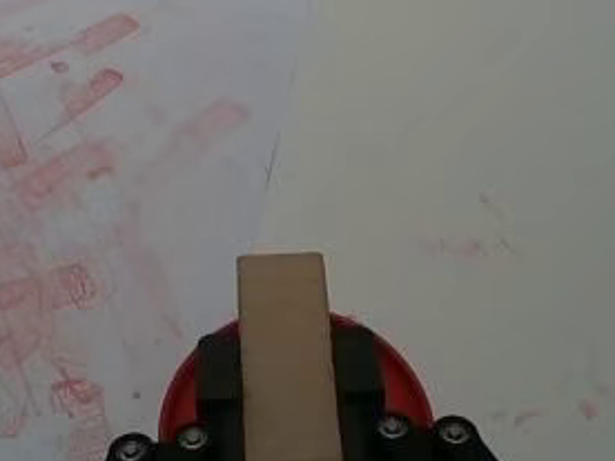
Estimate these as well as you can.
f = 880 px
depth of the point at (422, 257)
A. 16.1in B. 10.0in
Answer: B. 10.0in
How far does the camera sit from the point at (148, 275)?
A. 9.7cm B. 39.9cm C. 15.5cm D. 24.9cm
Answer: D. 24.9cm
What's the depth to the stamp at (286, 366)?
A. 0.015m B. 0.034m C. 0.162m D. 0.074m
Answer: C. 0.162m
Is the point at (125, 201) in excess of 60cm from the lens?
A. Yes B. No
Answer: B. No
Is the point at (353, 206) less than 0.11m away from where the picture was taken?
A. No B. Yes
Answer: A. No
